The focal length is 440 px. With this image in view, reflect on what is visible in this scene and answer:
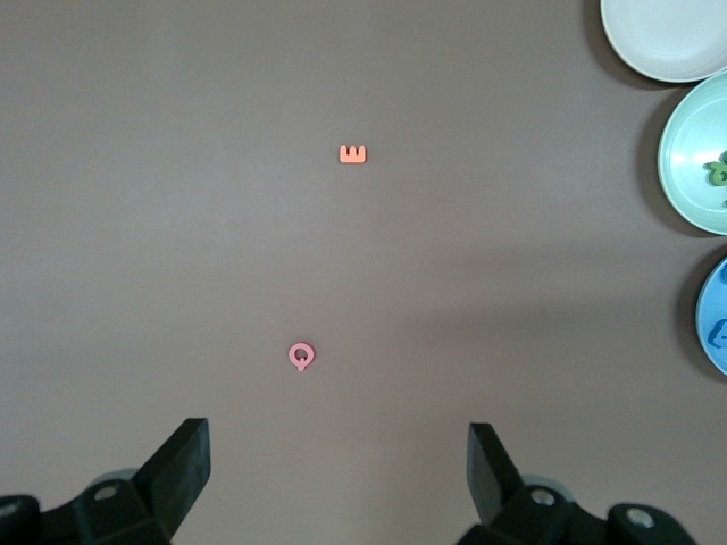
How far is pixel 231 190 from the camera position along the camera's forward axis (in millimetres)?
570

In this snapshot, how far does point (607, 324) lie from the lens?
58.1cm

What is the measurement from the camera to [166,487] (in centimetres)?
12.1

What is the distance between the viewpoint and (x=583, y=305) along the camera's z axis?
57.8 cm

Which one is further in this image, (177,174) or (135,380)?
(135,380)

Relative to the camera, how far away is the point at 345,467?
61.6 cm

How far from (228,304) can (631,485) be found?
609 millimetres

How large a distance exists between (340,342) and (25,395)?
1.481 feet

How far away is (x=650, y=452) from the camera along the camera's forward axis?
0.602 meters

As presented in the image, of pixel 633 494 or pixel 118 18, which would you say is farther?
pixel 633 494

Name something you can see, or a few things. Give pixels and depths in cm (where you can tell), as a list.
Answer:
- pink ring letter (300,355)
- orange letter (353,153): 55.4 cm

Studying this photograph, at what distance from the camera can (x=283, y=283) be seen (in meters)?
0.584

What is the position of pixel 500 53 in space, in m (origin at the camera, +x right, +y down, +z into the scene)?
(0.165, -0.276, 0.540)

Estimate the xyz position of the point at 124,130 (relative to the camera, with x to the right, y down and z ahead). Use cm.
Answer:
(-31.3, -19.0, 56.3)

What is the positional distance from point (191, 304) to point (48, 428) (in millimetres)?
281

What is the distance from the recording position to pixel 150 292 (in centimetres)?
59.0

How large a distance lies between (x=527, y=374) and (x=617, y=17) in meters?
0.455

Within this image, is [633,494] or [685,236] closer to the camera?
[685,236]
